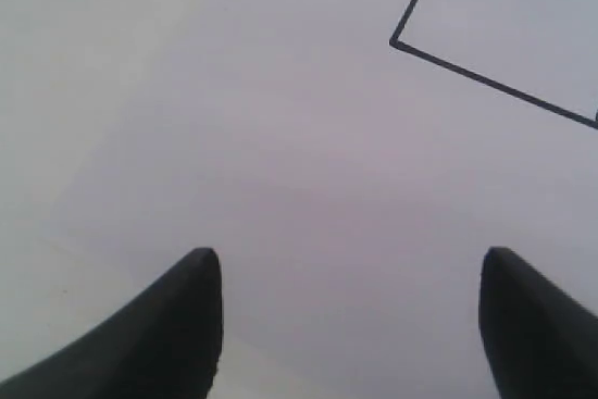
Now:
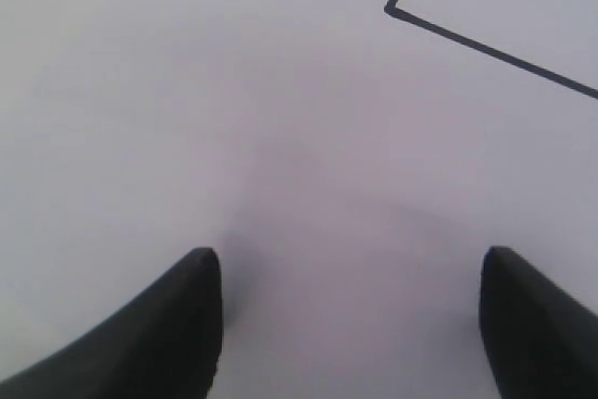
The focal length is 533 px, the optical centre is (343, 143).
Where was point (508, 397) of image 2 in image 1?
on the gripper
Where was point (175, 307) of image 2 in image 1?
on the gripper
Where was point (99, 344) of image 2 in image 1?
on the gripper
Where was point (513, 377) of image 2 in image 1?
on the gripper
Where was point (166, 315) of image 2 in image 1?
on the gripper
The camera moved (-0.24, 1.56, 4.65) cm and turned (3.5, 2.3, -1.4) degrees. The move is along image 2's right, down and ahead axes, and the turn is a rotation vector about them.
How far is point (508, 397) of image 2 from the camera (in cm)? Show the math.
Match in image 1: it moves with the camera, so can't triangulate
Estimated depth ~ 10.3 cm
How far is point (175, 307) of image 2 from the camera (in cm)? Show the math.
Match in image 1: it moves with the camera, so can't triangulate
Estimated depth ~ 9.1 cm
